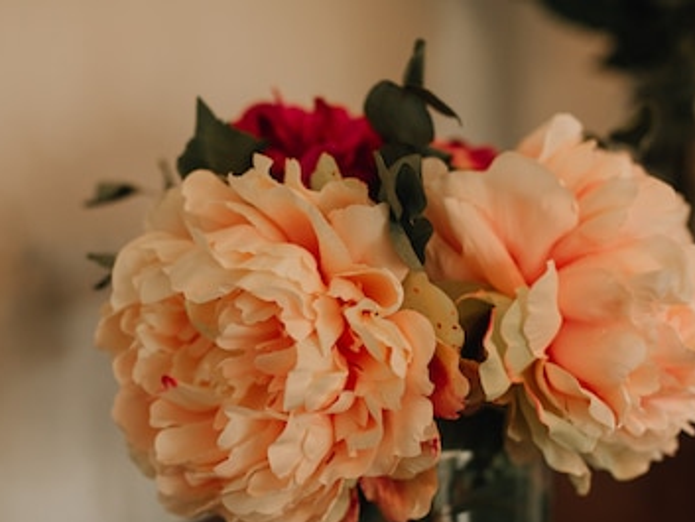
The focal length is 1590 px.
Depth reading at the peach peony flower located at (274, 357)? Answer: The range from the camera to the peach peony flower located at (274, 357) is 19.6 in.
